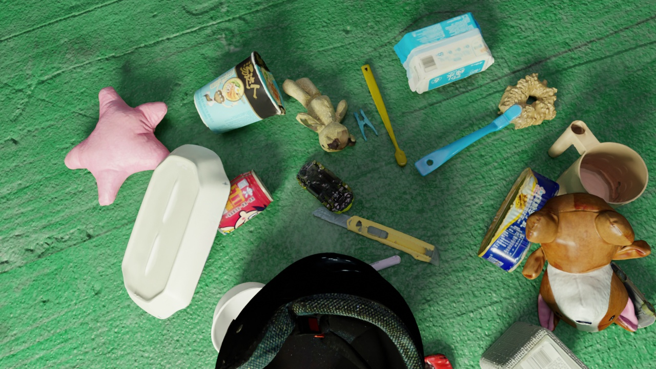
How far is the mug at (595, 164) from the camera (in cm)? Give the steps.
Edges: (548, 155), (640, 155)
Actual size across the view ≈ 12.8 cm
Size in pixels = 640 − 548 = 92 px
Focal length ≈ 470 px
Depth = focal length × actual size ÷ size in pixels = 470 × 12.8 ÷ 92 = 65.4 cm
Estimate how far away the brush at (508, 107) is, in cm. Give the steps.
Edges: (414, 163), (556, 99)
Actual size across the view ≈ 23.7 cm
Size in pixels = √((556 − 414)² + (163 − 99)²) = 156 px
Depth = focal length × actual size ÷ size in pixels = 470 × 23.7 ÷ 156 = 71.4 cm
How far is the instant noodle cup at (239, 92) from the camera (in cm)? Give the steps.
Edges: (203, 123), (274, 78)
Actual size across the view ≈ 13.6 cm
Size in pixels = √((274 − 203)² + (123 − 78)²) = 84 px
Depth = focal length × actual size ÷ size in pixels = 470 × 13.6 ÷ 84 = 76.1 cm
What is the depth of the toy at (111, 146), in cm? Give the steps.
Edges: (157, 101), (103, 206)
Actual size across the view ≈ 19.4 cm
Size in pixels = √((157 − 103)² + (206 − 101)²) = 118 px
Depth = focal length × actual size ÷ size in pixels = 470 × 19.4 ÷ 118 = 77.3 cm
